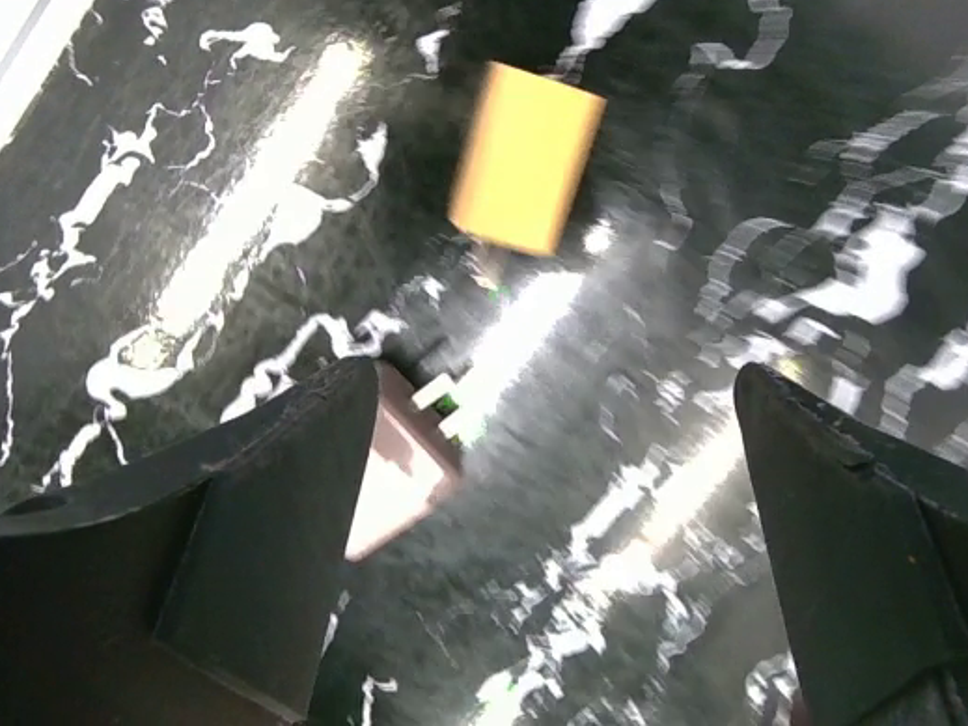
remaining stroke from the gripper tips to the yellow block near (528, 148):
5.6 centimeters
